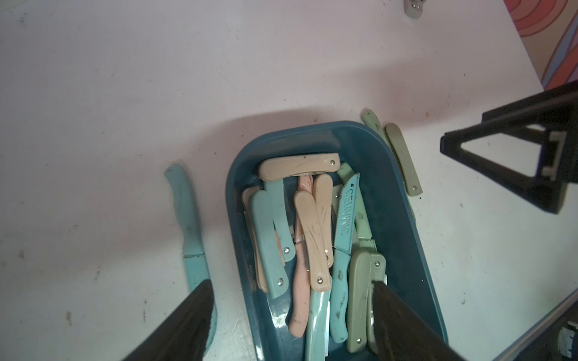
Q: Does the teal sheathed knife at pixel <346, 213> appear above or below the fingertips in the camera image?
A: In the camera image, the teal sheathed knife at pixel <346, 213> is above the fingertips.
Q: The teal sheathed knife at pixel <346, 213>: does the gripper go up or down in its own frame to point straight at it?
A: Move down.
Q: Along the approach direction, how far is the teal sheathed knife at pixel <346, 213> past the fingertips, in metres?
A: Roughly 0.123 m ahead of the tips.
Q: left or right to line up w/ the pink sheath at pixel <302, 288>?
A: My answer: right.
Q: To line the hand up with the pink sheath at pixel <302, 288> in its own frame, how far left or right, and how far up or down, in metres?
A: Move 0.013 m right and 0.103 m down.
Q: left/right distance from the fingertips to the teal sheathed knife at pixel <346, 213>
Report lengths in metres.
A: 0.064 m right or so.
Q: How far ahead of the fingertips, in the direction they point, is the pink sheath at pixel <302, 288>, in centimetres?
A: 7.6 cm more.
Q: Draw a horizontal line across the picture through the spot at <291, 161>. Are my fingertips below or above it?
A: In the picture, the fingertips are below the spot at <291, 161>.
